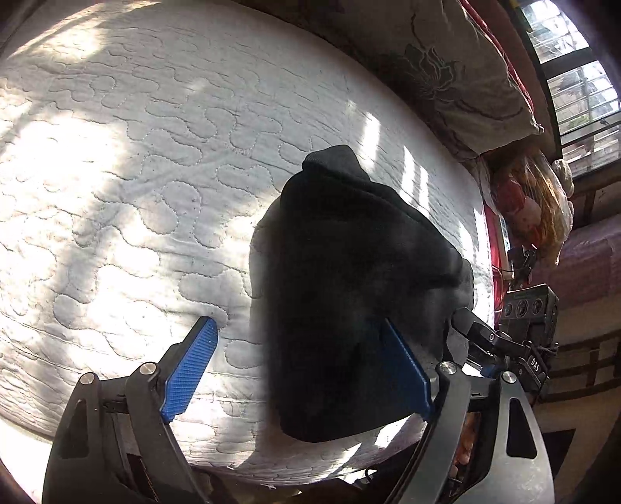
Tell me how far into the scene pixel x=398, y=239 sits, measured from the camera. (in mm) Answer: 127 millimeters
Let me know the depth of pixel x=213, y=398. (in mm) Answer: 107 millimeters
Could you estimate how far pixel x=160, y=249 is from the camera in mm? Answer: 103 millimeters
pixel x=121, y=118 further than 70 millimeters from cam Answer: yes
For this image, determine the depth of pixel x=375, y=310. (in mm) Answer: 122 millimeters
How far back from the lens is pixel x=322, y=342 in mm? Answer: 117 millimeters
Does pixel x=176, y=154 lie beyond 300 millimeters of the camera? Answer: no
